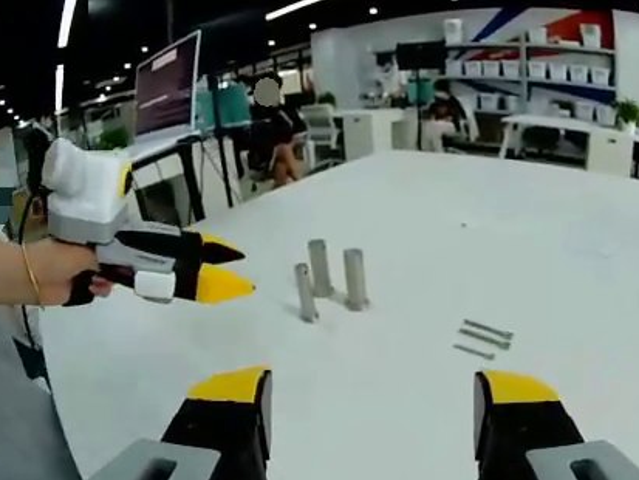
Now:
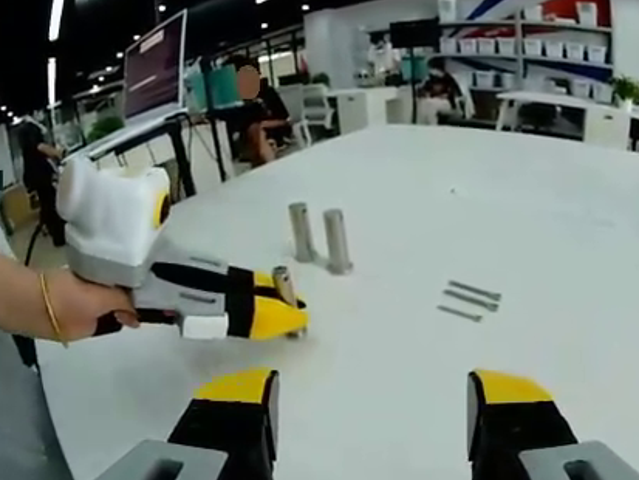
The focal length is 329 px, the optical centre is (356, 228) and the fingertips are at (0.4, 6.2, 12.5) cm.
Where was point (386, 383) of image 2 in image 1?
[403, 417]
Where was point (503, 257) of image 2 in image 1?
[514, 294]
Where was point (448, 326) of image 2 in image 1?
[462, 364]
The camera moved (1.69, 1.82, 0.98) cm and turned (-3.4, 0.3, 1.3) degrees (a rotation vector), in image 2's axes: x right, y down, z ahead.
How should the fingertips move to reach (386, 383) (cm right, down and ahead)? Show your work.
In image 1: (403, 417)
Lens distortion: too large to triangulate
Estimated depth ≈ 20.6 cm
Right of the camera ≈ 2.0 cm
Down from the camera ≈ 10.6 cm
Offset = (right, down, depth) - fingertips = (2.0, 10.6, 20.6) - (0.4, 6.2, 12.5) = (1.6, 4.4, 8.1) cm
Between the fingers? no
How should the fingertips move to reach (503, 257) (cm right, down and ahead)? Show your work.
In image 1: (514, 294)
Lens distortion: too large to triangulate
Estimated depth ≈ 32.8 cm
Right of the camera ≈ 15.9 cm
Down from the camera ≈ 3.2 cm
Offset = (right, down, depth) - fingertips = (15.9, 3.2, 32.8) - (0.4, 6.2, 12.5) = (15.5, -3.0, 20.3) cm
Between the fingers? no
